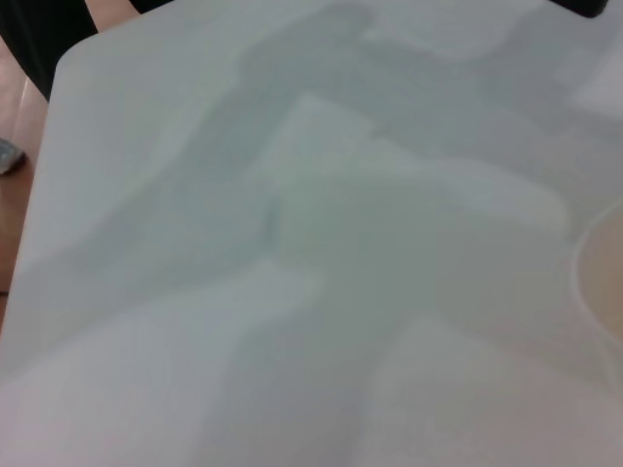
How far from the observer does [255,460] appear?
0.300 metres

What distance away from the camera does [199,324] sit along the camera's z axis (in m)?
0.359

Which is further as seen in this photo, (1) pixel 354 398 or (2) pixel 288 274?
(2) pixel 288 274

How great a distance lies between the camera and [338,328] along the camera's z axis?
0.330 metres

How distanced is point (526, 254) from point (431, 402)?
0.080 metres

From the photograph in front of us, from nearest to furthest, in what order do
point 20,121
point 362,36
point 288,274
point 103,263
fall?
point 288,274
point 103,263
point 362,36
point 20,121

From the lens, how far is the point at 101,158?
48.7 cm

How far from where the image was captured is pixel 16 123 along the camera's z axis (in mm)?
2068

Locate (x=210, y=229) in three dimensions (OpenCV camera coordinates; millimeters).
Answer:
(-55, -2, 402)

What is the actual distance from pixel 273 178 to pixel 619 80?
0.186 metres

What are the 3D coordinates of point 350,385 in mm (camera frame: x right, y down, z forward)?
(16, 63, 309)

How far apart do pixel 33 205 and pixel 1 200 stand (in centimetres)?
157.6

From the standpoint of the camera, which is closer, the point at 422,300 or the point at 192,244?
the point at 422,300

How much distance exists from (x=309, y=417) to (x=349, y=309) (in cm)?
5.4

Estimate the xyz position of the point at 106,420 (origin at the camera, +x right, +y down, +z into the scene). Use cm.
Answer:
(-9.4, 8.6, 33.8)

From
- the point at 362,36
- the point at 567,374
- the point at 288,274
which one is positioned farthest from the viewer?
the point at 362,36

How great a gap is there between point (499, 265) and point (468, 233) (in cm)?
2.5

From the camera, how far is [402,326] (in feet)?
1.049

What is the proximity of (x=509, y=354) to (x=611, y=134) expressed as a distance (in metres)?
0.129

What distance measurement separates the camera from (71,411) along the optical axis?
1.144 ft

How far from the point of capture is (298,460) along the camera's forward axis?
29.4 centimetres

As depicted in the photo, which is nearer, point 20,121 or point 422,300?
point 422,300

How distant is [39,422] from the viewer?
35.1 centimetres
